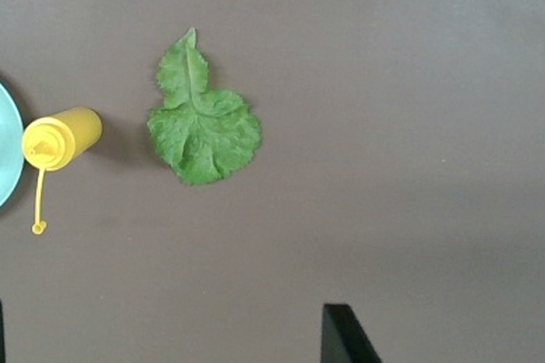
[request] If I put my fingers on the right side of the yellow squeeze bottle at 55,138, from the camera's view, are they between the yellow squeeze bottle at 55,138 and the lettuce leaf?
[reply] yes
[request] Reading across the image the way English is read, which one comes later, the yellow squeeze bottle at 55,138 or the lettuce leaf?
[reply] the lettuce leaf
